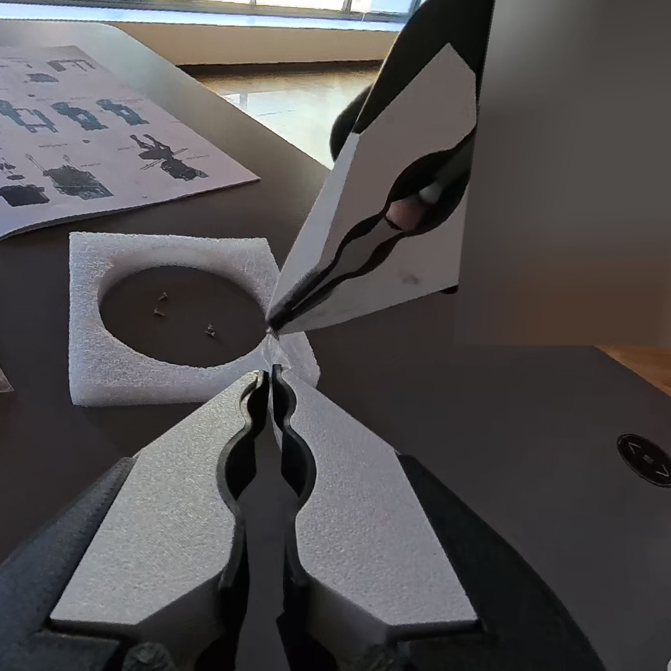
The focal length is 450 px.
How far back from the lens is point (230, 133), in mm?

around 443mm

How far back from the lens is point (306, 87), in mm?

around 4338mm

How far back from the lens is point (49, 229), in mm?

around 266mm

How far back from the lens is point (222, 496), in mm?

around 80mm

